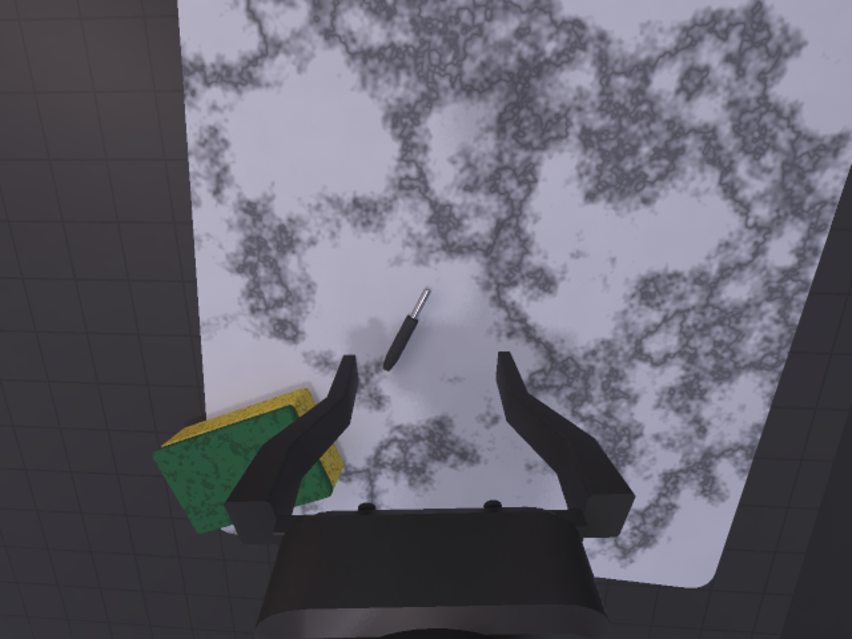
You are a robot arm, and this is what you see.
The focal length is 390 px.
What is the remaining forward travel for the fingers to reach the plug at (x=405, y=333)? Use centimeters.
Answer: ~3.3 centimeters
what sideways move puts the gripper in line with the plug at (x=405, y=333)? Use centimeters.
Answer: Left 1.1 centimeters
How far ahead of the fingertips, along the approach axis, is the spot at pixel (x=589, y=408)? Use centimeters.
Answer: ~1.9 centimeters
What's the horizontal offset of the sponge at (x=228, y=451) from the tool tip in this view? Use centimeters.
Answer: Left 10.6 centimeters
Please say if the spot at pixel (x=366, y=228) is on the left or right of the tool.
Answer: Left
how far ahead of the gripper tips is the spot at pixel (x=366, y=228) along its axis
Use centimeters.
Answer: ~5.7 centimeters
